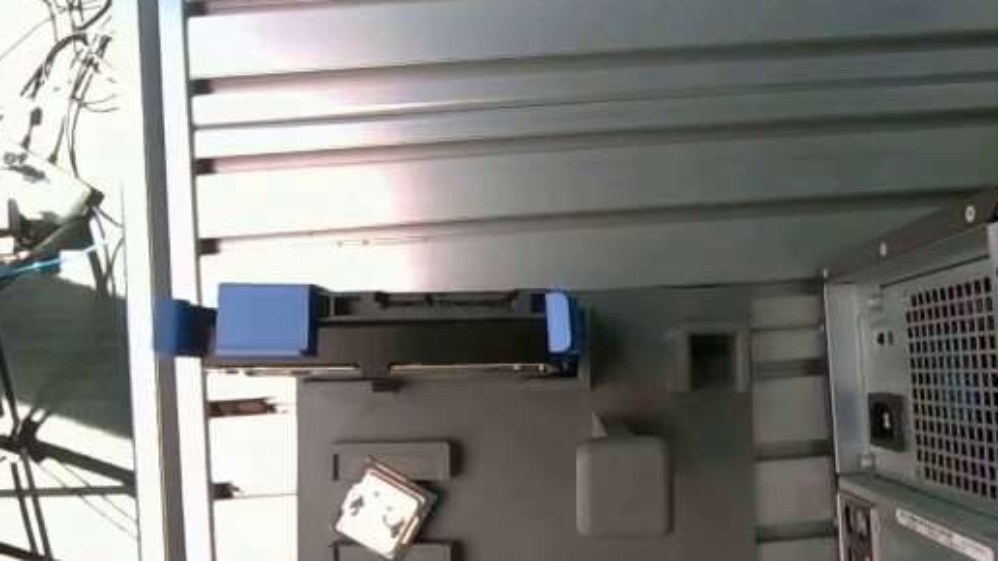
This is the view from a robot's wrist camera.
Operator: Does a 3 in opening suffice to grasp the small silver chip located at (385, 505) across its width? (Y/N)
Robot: Y.
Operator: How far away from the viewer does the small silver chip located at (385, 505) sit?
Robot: 0.350 m.
